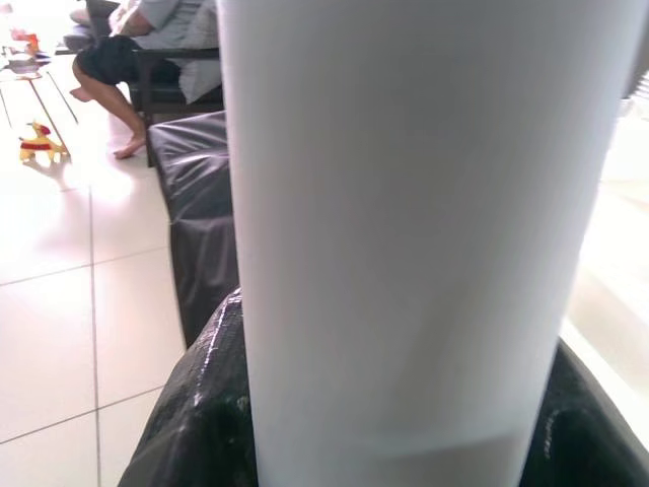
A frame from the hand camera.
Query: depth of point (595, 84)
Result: 5 centimeters
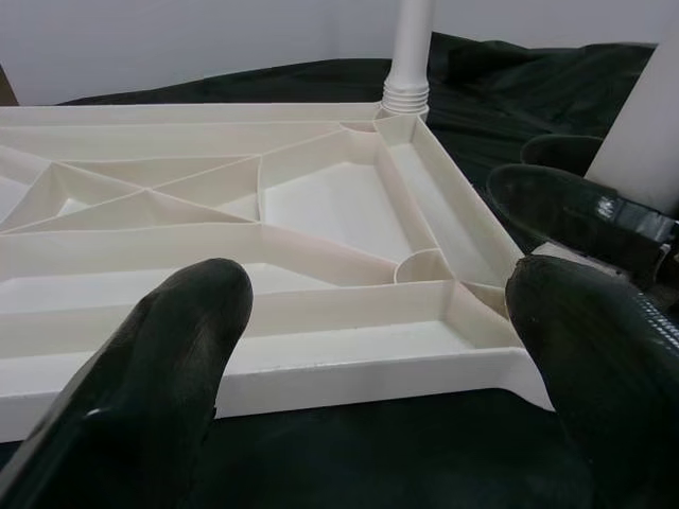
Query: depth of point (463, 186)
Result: 30 centimeters
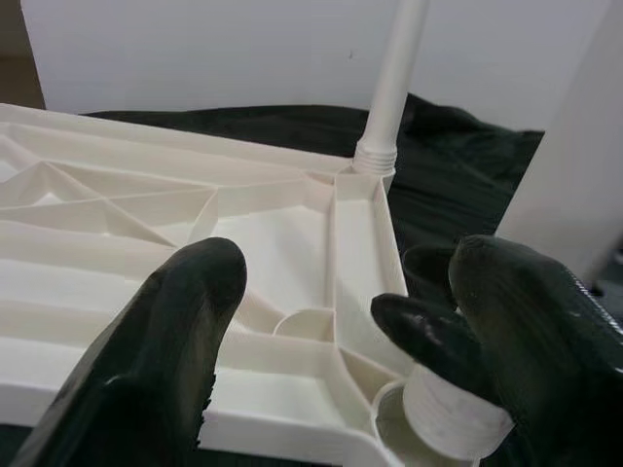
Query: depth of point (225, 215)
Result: 35 centimeters
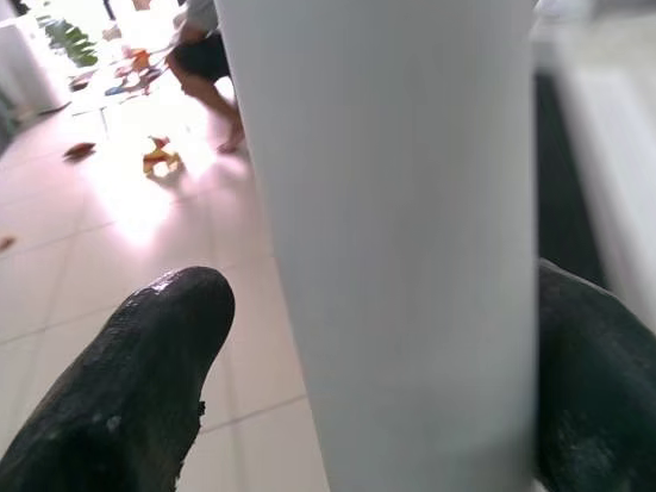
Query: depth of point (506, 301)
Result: 6 centimeters
